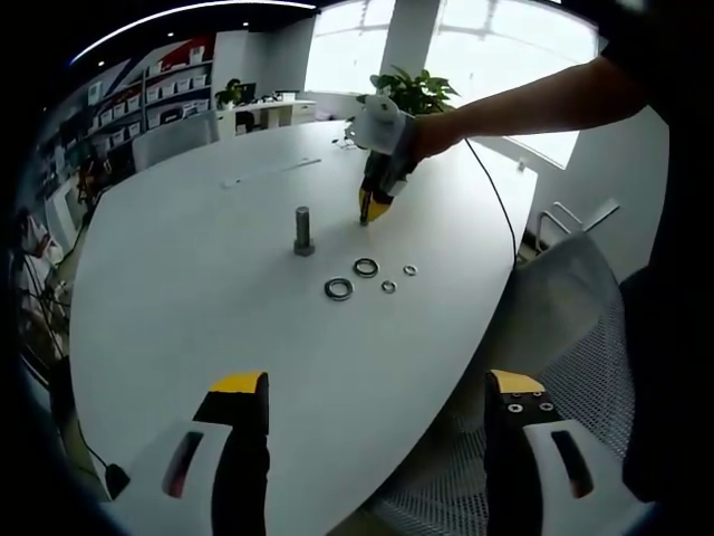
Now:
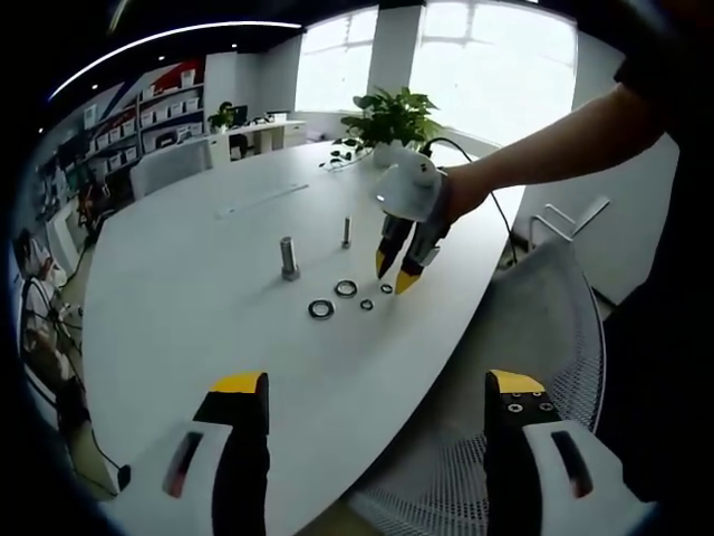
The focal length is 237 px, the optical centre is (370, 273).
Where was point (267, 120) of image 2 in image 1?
[275, 98]
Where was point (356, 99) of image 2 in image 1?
[373, 78]
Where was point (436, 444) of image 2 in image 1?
[465, 444]
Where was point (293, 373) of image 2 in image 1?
[307, 362]
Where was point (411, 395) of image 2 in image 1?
[438, 389]
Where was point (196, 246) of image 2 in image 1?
[198, 216]
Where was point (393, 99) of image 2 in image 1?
[412, 81]
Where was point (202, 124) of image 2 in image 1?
[209, 101]
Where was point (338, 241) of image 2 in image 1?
[355, 216]
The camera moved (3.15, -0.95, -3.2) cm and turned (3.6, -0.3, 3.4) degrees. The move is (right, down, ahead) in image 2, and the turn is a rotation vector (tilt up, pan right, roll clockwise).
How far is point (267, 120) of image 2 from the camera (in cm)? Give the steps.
In image 1: (275, 98)
Lens distortion: too large to triangulate
Depth by eye ≈ 276.3 cm
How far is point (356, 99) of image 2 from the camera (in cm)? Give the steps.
In image 1: (373, 78)
Lens distortion: too large to triangulate
Depth by eye ≈ 77.5 cm
